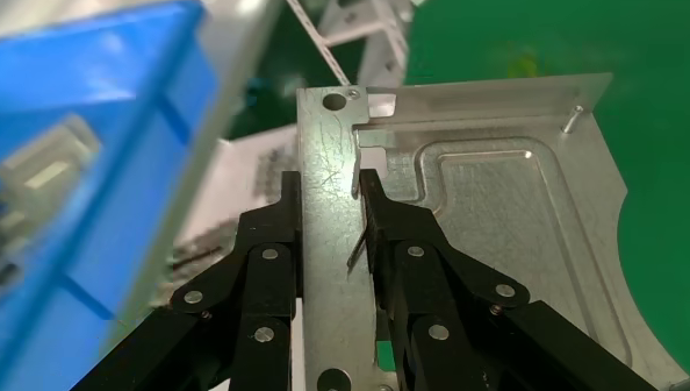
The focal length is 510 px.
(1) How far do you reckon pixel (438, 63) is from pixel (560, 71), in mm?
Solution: 167 millimeters
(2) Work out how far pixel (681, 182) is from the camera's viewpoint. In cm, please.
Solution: 47.7 centimeters
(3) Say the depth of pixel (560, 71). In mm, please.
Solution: 615 millimeters
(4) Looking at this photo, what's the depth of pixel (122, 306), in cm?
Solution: 26.3 centimeters
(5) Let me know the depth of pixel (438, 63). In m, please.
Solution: 0.721 meters
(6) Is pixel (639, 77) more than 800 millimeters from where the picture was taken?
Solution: No
